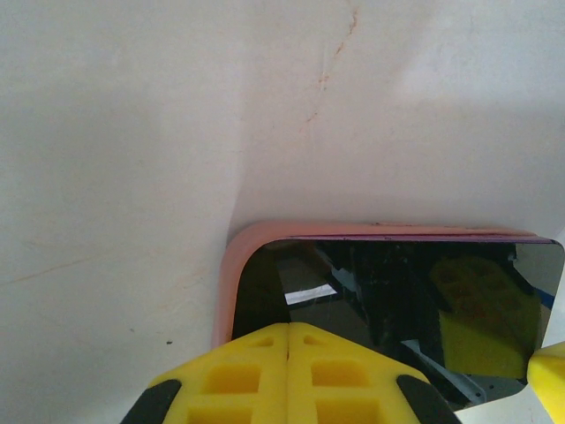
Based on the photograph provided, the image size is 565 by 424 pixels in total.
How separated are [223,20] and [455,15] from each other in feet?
0.274

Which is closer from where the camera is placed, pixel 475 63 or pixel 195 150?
pixel 195 150

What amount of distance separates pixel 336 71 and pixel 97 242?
0.077 m

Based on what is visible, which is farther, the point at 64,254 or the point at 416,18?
the point at 416,18

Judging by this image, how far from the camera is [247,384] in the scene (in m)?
0.070

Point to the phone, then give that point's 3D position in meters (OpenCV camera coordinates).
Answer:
[397, 301], at (0.037, 0.029, 0.112)

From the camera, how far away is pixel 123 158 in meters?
0.077

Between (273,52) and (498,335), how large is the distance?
0.450 ft

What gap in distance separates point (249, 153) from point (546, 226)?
0.532 ft

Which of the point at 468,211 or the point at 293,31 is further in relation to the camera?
the point at 468,211

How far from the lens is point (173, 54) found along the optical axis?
7.8cm

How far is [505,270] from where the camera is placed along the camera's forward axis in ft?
0.433

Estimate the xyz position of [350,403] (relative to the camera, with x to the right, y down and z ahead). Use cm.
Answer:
(1.1, 3.2, 5.8)

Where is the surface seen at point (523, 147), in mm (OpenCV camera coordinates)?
(105, -28, 150)

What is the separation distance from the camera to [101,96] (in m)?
0.073

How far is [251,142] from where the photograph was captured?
0.091 metres

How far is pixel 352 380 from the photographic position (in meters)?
0.071

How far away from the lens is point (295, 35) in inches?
3.59

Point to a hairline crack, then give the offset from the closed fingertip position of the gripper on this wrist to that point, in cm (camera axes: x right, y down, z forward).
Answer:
(354, 19), offset (1.9, -9.0, 0.5)
